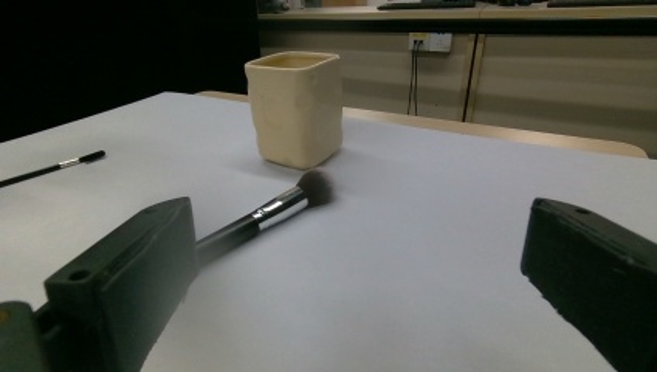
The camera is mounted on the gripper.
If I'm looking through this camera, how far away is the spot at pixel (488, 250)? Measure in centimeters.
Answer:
about 24.5 cm
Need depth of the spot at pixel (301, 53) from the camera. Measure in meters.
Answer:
about 0.379 m
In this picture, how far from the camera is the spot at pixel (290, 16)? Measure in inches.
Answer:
about 51.9 in
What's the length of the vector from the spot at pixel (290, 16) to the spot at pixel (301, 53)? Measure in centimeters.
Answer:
about 107.8 cm
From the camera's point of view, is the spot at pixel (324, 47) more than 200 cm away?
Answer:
no
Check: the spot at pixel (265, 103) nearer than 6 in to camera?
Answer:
no
